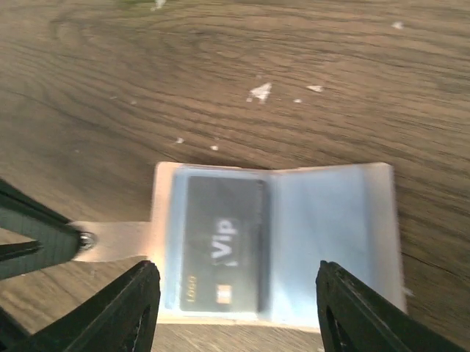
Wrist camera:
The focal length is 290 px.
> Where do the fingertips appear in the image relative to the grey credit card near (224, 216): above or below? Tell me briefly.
The fingertips appear below the grey credit card near (224, 216) in the image.
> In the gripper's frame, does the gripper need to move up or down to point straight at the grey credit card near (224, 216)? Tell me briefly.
Move down.
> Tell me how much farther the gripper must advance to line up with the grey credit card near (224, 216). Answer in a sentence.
The approach-axis offset between the TCP and the grey credit card near (224, 216) is 87 millimeters.
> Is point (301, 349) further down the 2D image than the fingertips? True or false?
True.
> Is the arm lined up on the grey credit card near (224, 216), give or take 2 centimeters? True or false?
false
